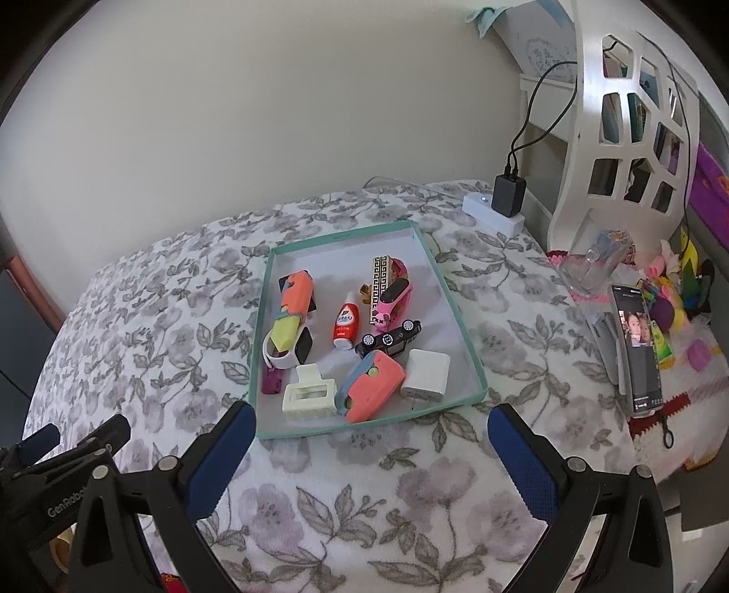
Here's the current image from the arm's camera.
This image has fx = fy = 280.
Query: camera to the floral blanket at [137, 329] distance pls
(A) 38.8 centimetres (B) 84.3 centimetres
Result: A
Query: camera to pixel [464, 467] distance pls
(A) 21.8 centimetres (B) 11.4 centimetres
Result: A
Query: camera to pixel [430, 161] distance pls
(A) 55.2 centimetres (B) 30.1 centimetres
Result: A
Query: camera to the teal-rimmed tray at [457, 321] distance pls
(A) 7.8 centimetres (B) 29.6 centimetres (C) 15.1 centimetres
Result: B
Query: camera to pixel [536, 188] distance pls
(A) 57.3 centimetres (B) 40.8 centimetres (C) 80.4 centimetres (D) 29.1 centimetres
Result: A
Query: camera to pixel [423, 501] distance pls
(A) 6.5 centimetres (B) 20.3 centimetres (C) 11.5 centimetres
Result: B
